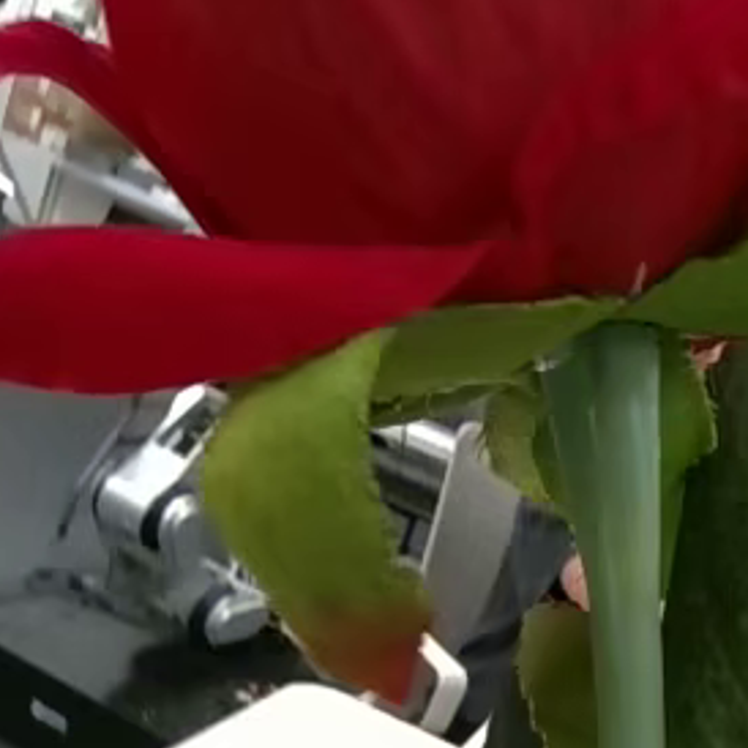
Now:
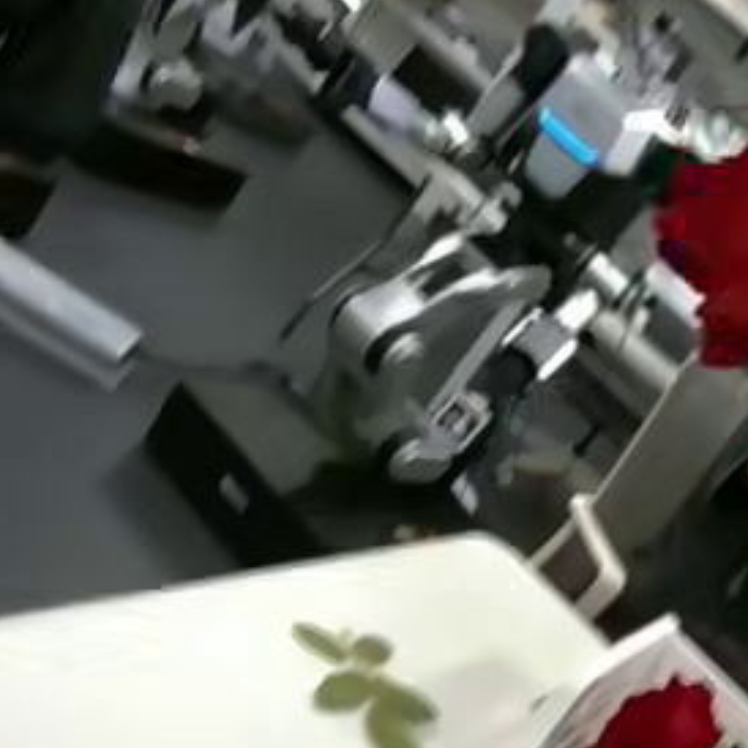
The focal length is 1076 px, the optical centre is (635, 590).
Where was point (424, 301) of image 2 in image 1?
[183, 459]
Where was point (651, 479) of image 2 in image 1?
[460, 564]
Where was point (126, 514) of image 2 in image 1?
out of view
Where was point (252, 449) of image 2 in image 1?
[54, 664]
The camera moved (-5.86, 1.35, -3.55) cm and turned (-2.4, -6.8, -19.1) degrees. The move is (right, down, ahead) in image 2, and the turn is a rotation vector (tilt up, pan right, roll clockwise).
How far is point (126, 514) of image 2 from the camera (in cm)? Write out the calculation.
In image 1: out of view, so can't triangulate
Depth ≈ 211.3 cm
